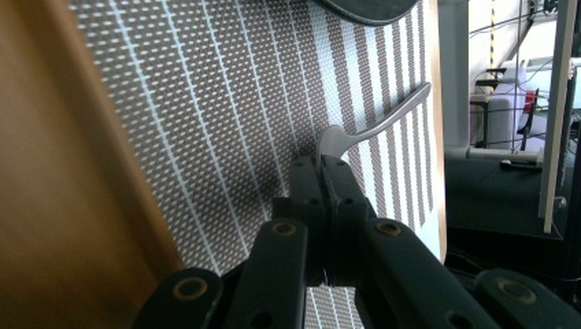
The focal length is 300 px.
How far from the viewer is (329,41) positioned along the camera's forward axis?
0.441 feet

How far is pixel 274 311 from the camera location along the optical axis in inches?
1.96

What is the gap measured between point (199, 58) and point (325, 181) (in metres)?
0.053

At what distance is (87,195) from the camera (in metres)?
0.063

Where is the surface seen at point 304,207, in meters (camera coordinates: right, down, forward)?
(0.004, 0.012, 0.081)

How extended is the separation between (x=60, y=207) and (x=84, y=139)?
15 mm

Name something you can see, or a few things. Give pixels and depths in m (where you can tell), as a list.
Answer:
- metal spoon (336,140)
- striped mat (226,117): 0.098 m

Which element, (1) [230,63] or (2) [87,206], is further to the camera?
(1) [230,63]

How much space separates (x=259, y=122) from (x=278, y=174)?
2.2 centimetres

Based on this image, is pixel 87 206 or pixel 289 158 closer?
pixel 87 206

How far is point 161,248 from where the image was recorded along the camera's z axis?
0.246 feet

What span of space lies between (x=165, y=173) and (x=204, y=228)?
24 millimetres

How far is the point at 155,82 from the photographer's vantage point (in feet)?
0.260

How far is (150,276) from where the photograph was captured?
77mm

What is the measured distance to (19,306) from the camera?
5.8 cm

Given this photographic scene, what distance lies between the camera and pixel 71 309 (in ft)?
0.213

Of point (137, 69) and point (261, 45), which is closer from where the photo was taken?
point (137, 69)

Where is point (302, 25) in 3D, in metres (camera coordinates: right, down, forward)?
(0.005, -0.055, 0.119)
